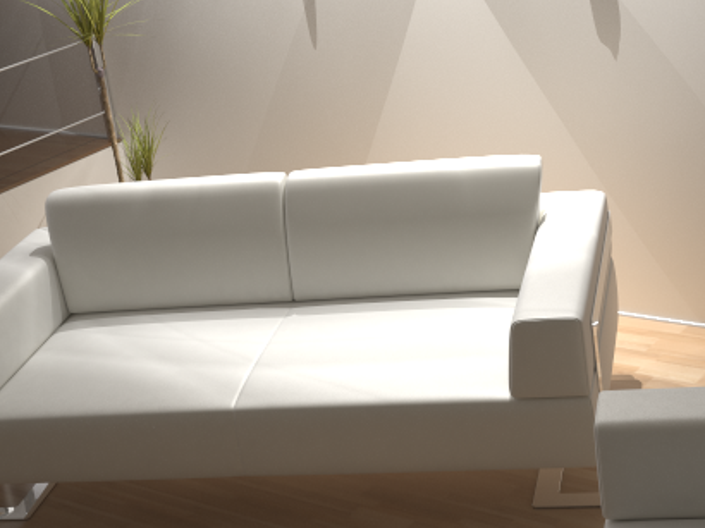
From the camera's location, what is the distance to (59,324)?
4.43 m

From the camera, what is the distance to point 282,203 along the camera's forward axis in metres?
4.26

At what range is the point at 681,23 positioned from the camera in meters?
4.30

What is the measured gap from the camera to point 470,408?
362 cm

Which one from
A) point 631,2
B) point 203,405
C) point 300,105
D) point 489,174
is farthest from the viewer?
point 300,105

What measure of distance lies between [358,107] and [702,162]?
129 centimetres

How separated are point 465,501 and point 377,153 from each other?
164cm

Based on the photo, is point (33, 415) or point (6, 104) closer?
point (33, 415)

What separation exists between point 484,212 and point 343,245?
410 millimetres

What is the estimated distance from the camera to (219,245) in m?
4.30

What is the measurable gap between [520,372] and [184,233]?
1.22m

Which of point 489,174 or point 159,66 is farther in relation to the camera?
point 159,66

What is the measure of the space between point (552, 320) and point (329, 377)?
2.06ft

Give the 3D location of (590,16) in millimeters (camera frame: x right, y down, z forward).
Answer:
(721, -748, 4483)

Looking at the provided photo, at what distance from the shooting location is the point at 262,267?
4.29 m

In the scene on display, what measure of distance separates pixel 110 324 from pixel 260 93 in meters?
1.40

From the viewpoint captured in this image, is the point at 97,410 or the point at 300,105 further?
the point at 300,105

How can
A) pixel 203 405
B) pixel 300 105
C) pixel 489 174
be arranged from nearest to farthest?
pixel 203 405 → pixel 489 174 → pixel 300 105

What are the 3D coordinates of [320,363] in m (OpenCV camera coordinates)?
(-0.08, 0.25, 3.88)

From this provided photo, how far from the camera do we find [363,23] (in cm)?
504

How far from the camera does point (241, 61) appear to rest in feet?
17.9

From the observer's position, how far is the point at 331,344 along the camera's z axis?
156 inches

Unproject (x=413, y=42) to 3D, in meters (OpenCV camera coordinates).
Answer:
(0.20, -0.73, 4.94)
